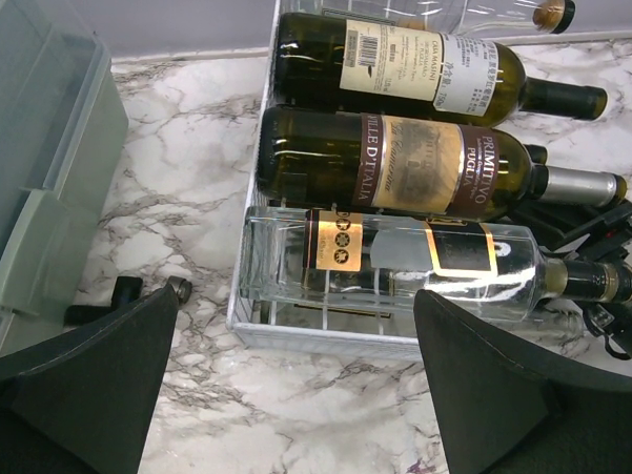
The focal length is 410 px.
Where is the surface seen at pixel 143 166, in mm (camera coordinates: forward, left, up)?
(467, 196, 80)

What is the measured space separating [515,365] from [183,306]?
1.251 ft

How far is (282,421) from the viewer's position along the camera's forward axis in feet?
1.263

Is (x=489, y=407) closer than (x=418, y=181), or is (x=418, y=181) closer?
(x=489, y=407)

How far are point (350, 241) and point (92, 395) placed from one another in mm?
188

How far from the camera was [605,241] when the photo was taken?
0.336 m

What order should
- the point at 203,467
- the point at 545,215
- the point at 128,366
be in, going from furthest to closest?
1. the point at 203,467
2. the point at 545,215
3. the point at 128,366

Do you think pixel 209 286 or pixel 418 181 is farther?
pixel 209 286

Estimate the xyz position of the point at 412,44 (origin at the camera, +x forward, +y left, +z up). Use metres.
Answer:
(0.326, -0.076, 0.151)

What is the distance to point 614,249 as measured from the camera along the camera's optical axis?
0.330m

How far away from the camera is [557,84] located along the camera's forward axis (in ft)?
1.191

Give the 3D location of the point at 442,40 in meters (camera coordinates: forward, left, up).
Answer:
(0.331, -0.101, 0.157)

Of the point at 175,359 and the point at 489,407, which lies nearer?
the point at 489,407

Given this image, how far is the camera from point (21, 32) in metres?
0.308

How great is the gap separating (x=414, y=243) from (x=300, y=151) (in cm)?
10.2

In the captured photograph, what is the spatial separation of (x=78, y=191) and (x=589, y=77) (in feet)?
2.116

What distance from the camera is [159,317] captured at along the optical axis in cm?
13.2

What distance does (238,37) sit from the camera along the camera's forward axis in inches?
20.55

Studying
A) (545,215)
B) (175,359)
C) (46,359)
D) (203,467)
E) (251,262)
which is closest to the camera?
(46,359)

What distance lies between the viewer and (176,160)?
0.472 meters

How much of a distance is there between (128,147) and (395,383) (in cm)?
39.2

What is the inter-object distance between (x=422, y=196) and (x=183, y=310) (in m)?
0.261

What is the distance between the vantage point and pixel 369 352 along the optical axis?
0.357 m
